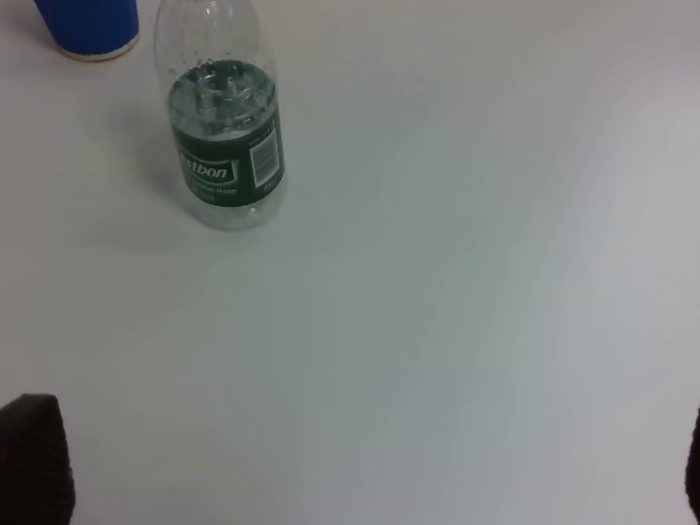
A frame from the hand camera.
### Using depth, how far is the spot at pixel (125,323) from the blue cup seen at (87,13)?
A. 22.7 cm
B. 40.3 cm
A. 22.7 cm

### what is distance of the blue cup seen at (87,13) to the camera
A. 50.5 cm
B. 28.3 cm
A. 50.5 cm

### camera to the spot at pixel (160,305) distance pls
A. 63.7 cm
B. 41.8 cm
B. 41.8 cm

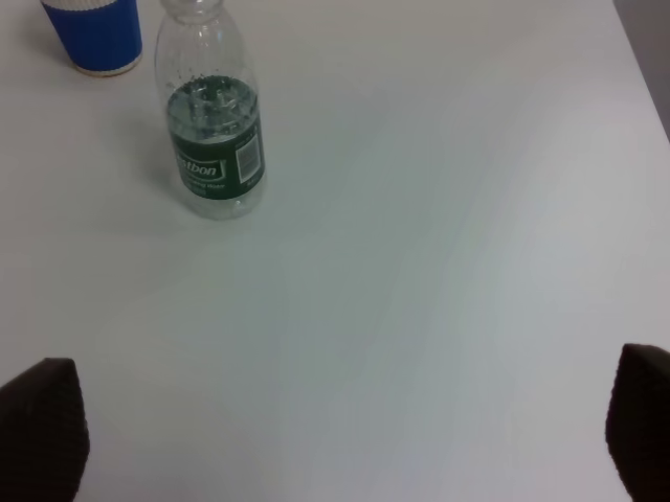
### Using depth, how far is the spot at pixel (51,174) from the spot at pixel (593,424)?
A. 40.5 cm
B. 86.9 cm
A. 40.5 cm

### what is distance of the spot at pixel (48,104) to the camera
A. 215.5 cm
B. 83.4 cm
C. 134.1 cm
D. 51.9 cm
D. 51.9 cm

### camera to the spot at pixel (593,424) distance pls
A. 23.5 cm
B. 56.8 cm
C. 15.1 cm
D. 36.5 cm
D. 36.5 cm

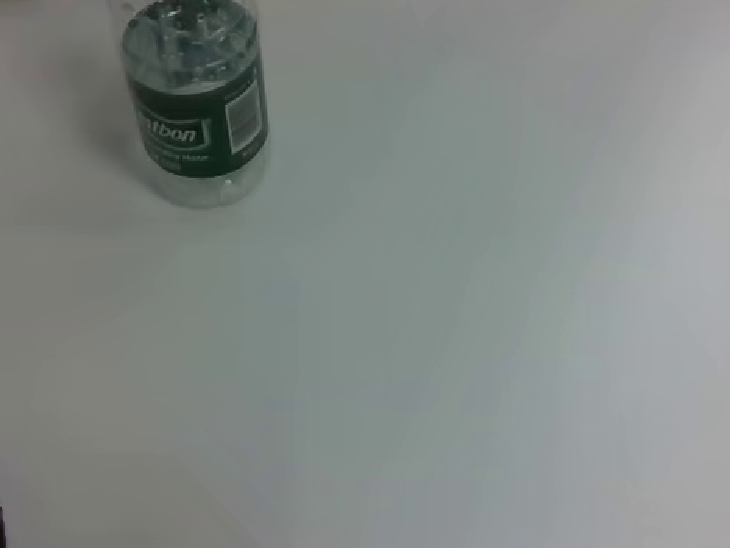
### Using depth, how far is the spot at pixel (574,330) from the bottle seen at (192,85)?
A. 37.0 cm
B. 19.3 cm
B. 19.3 cm

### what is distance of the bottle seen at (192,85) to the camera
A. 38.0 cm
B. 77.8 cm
A. 38.0 cm

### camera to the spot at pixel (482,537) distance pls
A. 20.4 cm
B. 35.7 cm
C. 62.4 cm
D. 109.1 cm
B. 35.7 cm

